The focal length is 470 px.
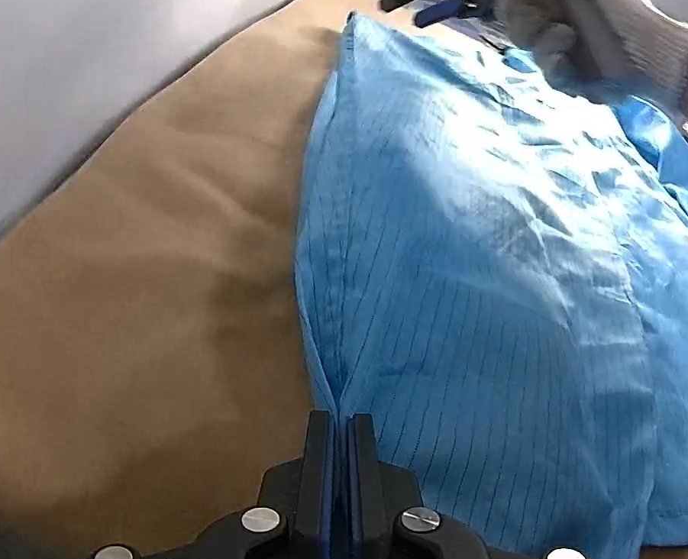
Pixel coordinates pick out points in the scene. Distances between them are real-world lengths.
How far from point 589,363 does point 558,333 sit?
0.077 ft

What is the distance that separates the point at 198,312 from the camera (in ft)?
0.52

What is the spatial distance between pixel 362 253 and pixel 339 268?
0.01m

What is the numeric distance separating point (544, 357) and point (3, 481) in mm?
192

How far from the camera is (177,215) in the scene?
174mm

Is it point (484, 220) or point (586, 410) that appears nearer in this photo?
point (586, 410)

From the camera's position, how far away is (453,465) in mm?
130

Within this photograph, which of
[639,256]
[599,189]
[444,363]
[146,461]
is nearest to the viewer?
[146,461]

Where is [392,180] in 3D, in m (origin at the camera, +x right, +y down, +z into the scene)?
(0.023, -0.046, 0.217)

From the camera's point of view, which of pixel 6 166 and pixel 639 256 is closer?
pixel 6 166

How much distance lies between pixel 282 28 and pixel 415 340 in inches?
12.51

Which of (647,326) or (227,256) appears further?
(647,326)

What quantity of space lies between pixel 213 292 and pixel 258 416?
4.8 cm

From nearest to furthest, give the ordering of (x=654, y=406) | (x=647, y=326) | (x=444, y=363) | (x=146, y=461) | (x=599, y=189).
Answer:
(x=146, y=461) → (x=444, y=363) → (x=654, y=406) → (x=647, y=326) → (x=599, y=189)

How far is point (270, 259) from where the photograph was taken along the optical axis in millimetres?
178

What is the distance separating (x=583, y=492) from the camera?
139 millimetres

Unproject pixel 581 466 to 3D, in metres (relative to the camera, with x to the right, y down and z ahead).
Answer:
(0.086, 0.065, 0.145)

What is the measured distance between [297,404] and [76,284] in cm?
8.8

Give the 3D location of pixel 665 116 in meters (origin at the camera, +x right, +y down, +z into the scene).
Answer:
(0.488, -0.257, 0.574)

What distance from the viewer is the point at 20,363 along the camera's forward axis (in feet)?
0.40

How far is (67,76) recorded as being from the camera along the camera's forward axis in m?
0.20

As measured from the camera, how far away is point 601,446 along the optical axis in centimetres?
16.1

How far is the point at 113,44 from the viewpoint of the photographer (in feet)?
0.77
